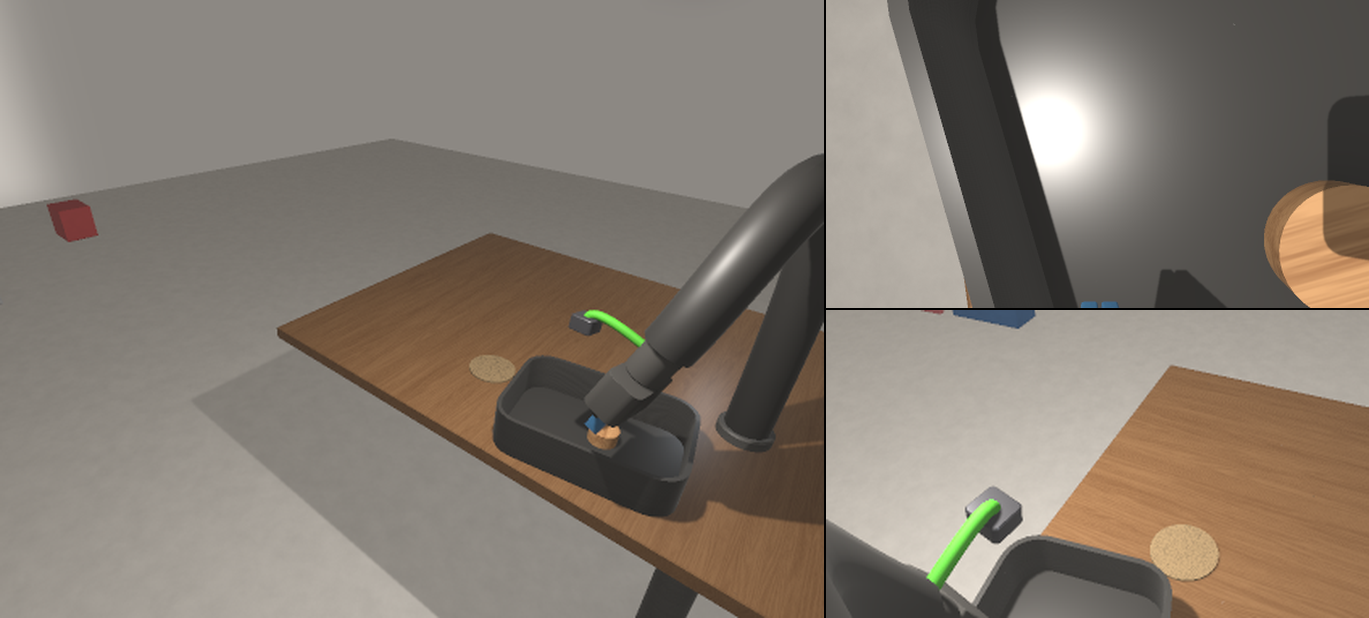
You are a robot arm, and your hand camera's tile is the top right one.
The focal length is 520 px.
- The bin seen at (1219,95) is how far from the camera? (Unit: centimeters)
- The depth is 22.6cm.
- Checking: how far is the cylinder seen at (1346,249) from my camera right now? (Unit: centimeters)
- The depth is 19.9cm.
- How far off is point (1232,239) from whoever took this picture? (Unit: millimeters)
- Roughly 227mm from the viewpoint.
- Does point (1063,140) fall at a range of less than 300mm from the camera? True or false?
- True.
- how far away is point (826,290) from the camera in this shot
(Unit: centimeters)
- 96.5cm or so.
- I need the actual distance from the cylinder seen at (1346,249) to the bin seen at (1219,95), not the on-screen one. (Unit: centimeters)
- Around 7.6cm.
